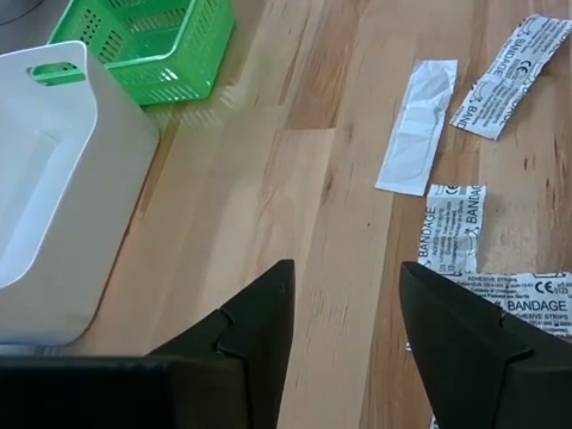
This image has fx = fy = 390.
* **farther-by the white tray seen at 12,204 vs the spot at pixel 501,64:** 12.3 centimetres
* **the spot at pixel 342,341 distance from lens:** 19.6 centimetres
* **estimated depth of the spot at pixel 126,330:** 25.6 centimetres
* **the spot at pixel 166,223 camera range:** 28.1 centimetres
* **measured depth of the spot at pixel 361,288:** 20.3 centimetres
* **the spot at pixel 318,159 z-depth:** 24.9 centimetres
